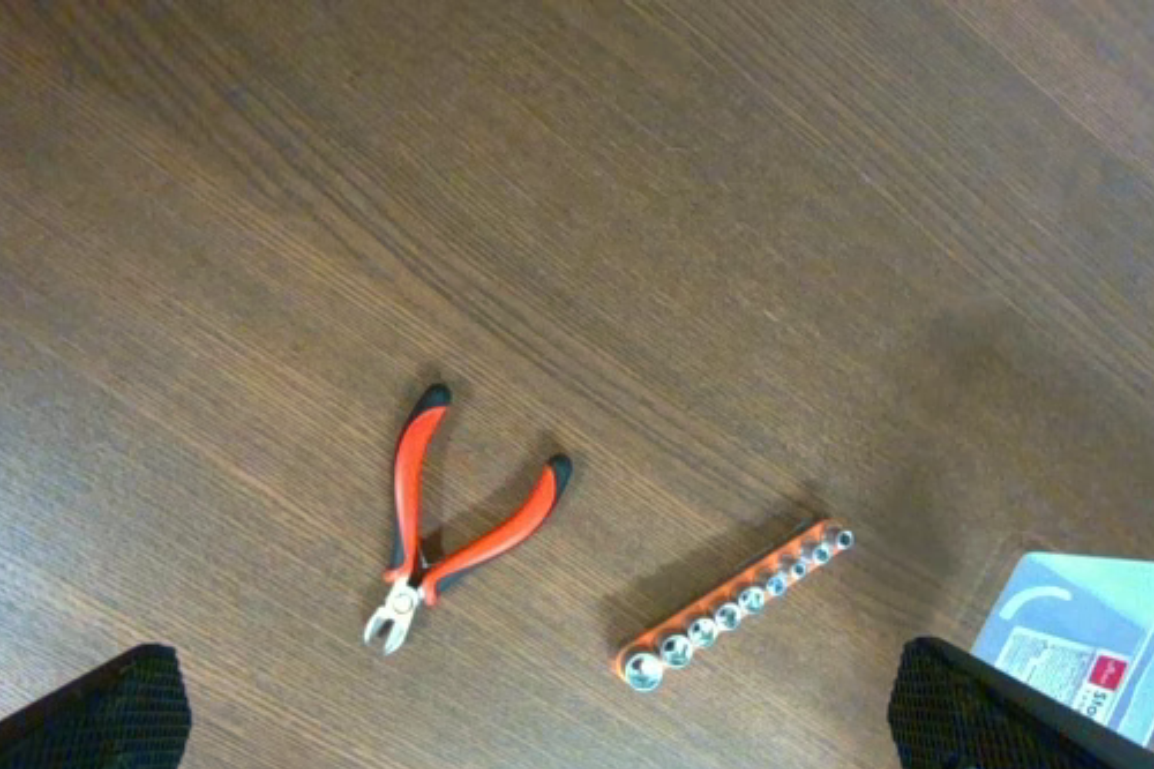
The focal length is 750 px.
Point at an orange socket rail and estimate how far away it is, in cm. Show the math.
Pixel: (663, 650)
Edge pixels: (622, 678), (845, 525)
Apparent span = √((845 - 622)² + (678 - 525)²) = 270 px
Physical span ≈ 12.4 cm
Depth = focal length · physical span / apparent span = 750 · 12.4 / 270 = 34.4 cm
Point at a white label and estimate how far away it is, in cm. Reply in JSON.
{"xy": [1074, 670], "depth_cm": 29.9}
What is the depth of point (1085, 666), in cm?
29.5
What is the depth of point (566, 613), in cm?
32.5
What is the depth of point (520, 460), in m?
0.324
